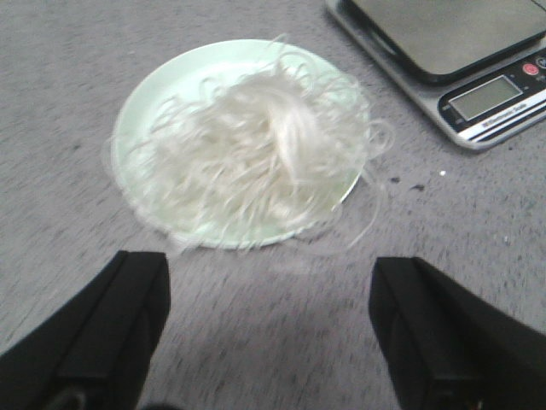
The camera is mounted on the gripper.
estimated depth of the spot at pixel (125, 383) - 7.8 cm.
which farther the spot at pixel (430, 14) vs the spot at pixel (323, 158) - The spot at pixel (430, 14).
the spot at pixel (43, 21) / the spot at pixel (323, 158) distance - 32.5 cm.
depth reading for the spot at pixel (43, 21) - 40.3 cm.
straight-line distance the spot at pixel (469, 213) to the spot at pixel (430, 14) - 16.8 cm.
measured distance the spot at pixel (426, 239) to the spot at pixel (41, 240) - 25.7 cm.
